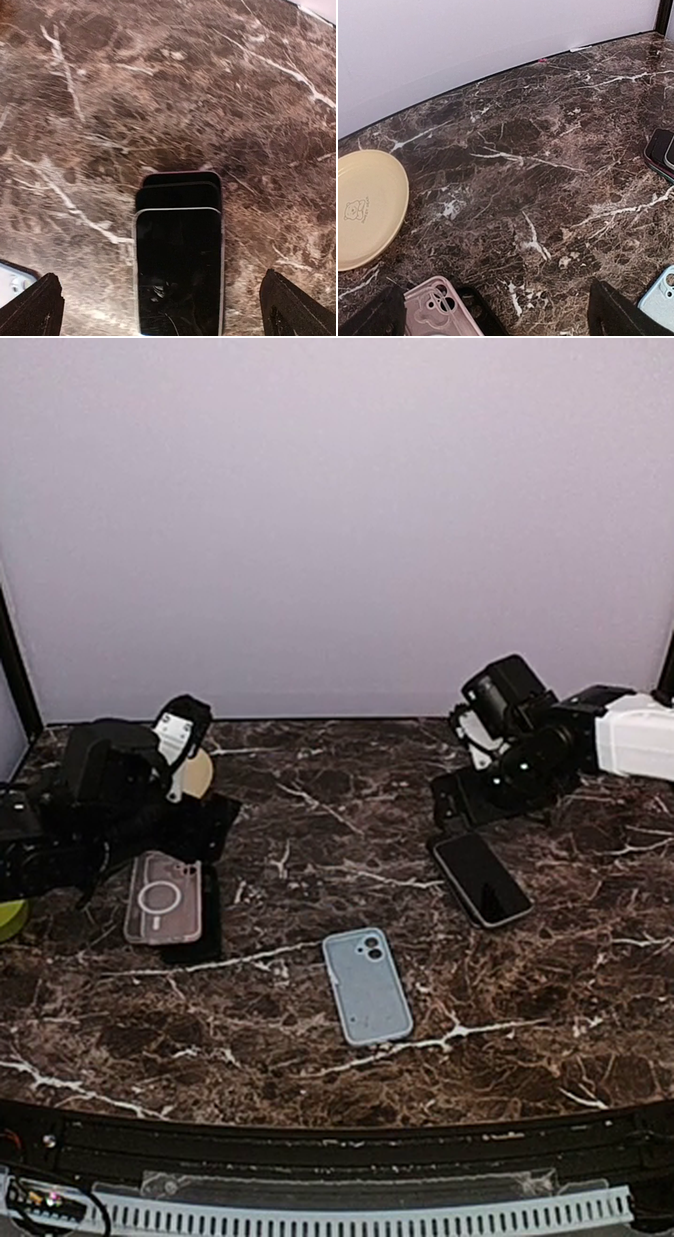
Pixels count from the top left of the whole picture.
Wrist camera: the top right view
How far to the side of the end effector does the pink case at pixel (440, 317) lie?
a: 0.056 metres to the left
b: 0.056 metres to the right
a
Am I, at my fingertips, closer than 0.1 metres to the black case at pixel (482, 313)?
a: No
b: Yes
a
How far in the gripper's pointing direction does the pink case at pixel (440, 317) lie beyond the fingertips?
a: 0.088 metres
b: 0.144 metres
a
Distance, please: fingertips to the cream plate at pixel (352, 210).
a: 0.336 metres
b: 0.636 metres
c: 1.205 metres
d: 0.178 metres
a
